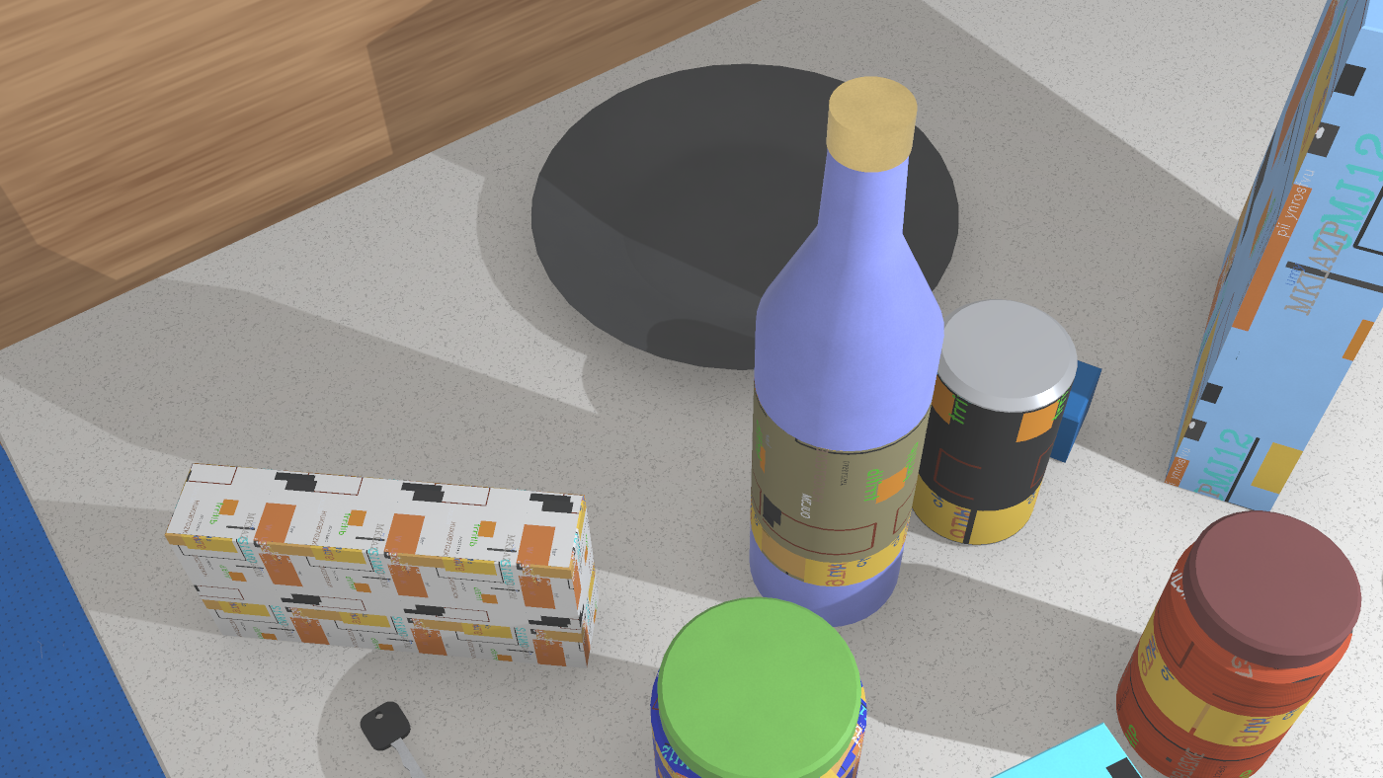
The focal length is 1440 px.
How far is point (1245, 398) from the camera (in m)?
0.684
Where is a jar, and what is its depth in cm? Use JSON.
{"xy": [1237, 646], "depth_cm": 55.9}
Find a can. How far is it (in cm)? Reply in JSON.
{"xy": [992, 420], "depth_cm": 64.5}
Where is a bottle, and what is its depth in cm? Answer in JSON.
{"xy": [845, 375], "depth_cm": 55.4}
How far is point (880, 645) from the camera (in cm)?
70.0
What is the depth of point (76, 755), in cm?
157.1
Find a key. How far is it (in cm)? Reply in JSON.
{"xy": [390, 734], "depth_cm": 67.3}
